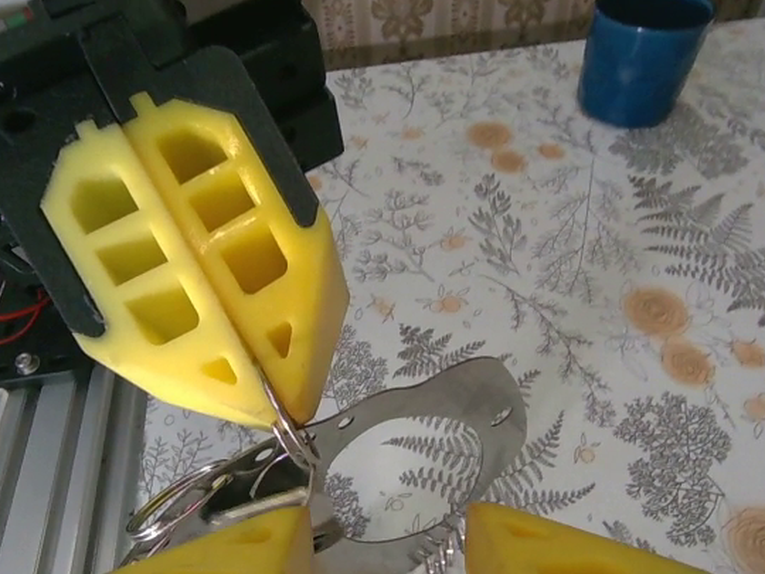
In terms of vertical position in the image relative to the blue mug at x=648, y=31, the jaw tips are further down.
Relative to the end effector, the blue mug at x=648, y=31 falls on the right.
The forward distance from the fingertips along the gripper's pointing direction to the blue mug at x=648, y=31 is 38.6cm.
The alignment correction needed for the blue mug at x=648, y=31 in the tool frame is 19.8cm right and 9.4cm up.
